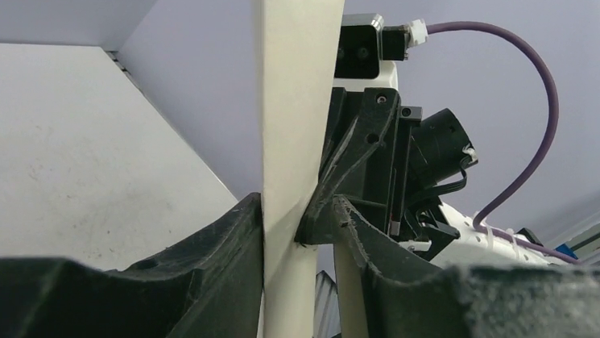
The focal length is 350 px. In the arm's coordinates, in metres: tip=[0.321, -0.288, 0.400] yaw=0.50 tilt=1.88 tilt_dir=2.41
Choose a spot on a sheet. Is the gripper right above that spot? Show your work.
Sheet: pixel (284, 226)
Where the gripper would land: (297, 201)
Offset right in the image ≈ 0.000 m
Offset up in the image ≈ -0.012 m
Image right, in the arm's axes = (cos(yaw), sin(yaw)) = (cos(0.50), sin(0.50)) = (0.878, 0.479)
Image up, in the arm's axes = (-sin(yaw), cos(yaw)) = (-0.479, 0.878)
Move = offset right × image right + offset up × image up = 0.000 × (0.878, 0.479) + (-0.012) × (-0.479, 0.878) = (0.006, -0.011) m
Goal = tip + move = (0.321, -0.288) + (0.006, -0.011) = (0.327, -0.299) m
Length of the move = √(0.006² + (-0.011)²) = 0.013 m
Lined up (within 0.02 m)? 0.013 < 0.02, so yes
